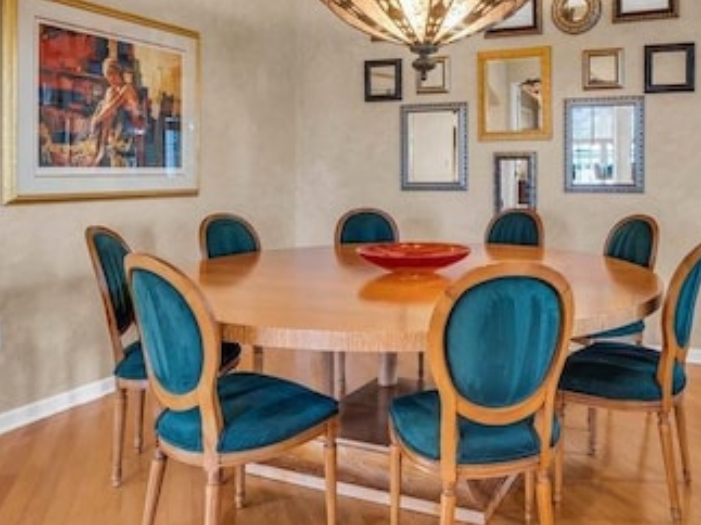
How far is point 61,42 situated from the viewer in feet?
10.7

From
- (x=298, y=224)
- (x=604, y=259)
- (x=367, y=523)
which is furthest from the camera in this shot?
(x=298, y=224)

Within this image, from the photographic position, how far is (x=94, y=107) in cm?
343

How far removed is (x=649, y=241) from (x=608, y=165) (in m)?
1.17

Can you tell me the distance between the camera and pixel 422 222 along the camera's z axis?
448 centimetres

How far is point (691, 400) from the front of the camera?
3.07m

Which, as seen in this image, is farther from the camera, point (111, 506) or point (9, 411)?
point (9, 411)

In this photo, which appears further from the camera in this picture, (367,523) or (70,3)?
(70,3)

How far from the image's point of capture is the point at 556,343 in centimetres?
158

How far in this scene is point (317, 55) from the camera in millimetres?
4725

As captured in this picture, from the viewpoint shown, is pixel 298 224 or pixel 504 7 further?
pixel 298 224

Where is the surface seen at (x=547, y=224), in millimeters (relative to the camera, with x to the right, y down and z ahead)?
(1257, -241, 4018)

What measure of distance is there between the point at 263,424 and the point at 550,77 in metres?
2.94

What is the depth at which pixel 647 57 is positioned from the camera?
3.57m

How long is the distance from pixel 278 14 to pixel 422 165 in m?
1.47

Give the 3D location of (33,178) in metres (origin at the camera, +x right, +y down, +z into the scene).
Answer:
(-1.38, -0.39, 3.23)

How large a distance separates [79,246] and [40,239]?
20 centimetres

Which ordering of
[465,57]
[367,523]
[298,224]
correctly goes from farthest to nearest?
[298,224]
[465,57]
[367,523]

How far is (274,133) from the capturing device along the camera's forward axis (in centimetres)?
467

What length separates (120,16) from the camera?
3.49 metres

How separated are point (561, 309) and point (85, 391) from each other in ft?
8.99

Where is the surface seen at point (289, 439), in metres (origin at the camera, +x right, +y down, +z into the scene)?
(-0.15, 0.47, 1.91)

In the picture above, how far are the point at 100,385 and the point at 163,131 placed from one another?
53.5 inches
